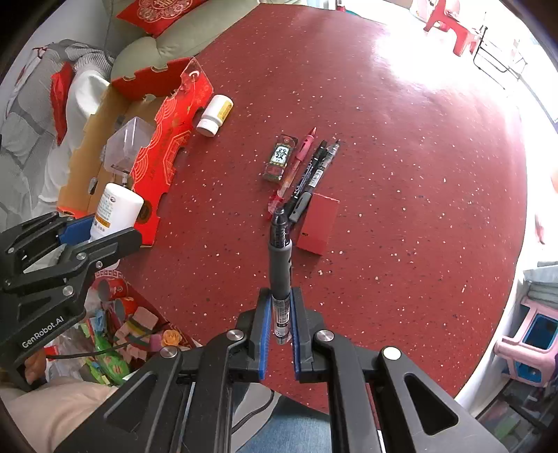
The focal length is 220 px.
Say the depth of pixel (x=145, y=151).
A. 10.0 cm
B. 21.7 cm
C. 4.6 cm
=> B.
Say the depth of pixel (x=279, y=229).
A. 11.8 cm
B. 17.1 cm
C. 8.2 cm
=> C.
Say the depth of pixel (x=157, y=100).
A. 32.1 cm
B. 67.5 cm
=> A.
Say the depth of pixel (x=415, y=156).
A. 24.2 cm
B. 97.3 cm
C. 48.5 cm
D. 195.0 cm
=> A.
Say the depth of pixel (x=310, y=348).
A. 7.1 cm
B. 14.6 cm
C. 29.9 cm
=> A.
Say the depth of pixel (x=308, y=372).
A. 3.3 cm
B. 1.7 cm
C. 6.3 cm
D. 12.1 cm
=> C.
